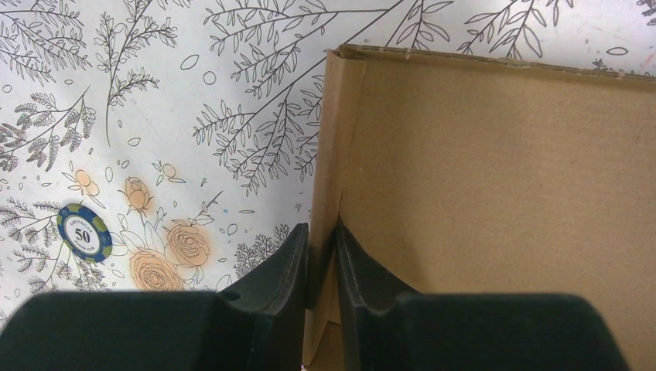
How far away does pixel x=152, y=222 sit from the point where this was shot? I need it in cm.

18.7

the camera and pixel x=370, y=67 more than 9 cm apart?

yep

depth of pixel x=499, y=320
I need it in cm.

3.2

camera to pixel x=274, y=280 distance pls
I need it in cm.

8.4

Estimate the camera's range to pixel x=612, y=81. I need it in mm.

103

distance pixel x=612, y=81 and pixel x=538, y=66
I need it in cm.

2.2

